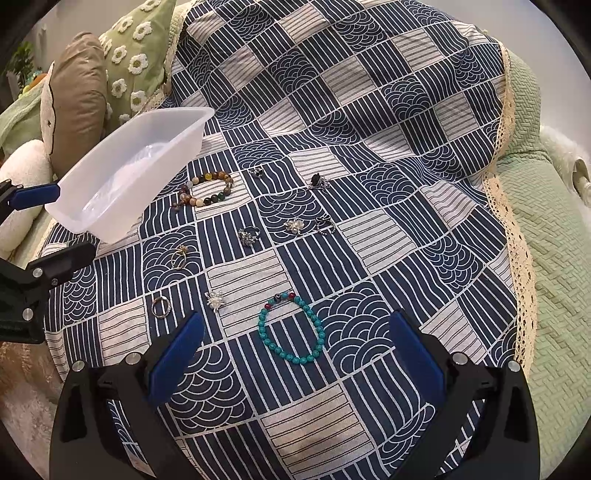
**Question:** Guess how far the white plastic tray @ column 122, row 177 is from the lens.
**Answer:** It's about 30.2cm away.

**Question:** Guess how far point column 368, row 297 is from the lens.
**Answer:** It's about 20.4cm away.

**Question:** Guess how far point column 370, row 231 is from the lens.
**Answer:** It's about 25.1cm away.

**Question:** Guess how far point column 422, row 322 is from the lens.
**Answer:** It's about 18.5cm away.

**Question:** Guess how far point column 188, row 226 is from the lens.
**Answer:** It's about 24.5cm away.

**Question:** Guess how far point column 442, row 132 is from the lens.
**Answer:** It's about 29.9cm away.

